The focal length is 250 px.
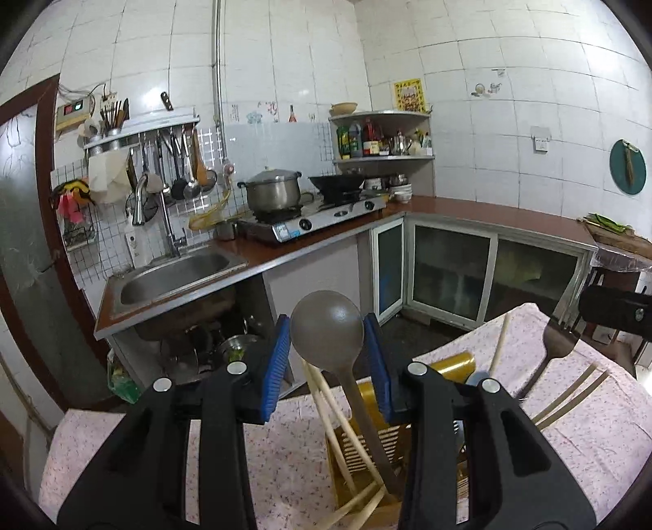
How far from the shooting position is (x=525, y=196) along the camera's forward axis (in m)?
1.235

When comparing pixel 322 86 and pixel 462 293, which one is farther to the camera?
pixel 322 86

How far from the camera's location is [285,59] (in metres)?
1.248

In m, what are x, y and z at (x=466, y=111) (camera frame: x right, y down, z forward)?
(0.973, -1.025, 1.314)

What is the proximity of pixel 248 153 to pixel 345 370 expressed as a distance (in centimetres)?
140.6

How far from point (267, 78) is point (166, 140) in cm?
74.6

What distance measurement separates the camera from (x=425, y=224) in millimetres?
1305

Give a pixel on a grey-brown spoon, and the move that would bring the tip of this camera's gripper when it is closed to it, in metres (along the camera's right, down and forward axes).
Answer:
[327, 332], offset (0.001, -0.001, -0.017)

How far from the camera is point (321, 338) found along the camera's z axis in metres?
0.113

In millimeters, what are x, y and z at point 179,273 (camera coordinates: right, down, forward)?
(-611, 59, 926)

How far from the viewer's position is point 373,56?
5.298 feet

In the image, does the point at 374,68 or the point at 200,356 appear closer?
the point at 200,356

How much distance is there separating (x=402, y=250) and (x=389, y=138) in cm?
85.2

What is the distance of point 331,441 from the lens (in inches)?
6.07

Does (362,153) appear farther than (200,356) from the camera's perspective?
Yes

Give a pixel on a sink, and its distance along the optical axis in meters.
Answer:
(171, 277), 0.870 meters

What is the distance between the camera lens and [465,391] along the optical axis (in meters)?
0.067

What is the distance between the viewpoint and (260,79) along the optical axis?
1190mm

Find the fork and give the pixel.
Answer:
[558,338]

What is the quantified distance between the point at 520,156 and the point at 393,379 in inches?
70.64

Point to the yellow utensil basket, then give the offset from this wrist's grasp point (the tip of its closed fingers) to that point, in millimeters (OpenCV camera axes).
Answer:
(448, 363), offset (96, 46, 38)

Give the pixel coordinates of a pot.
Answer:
(273, 192)
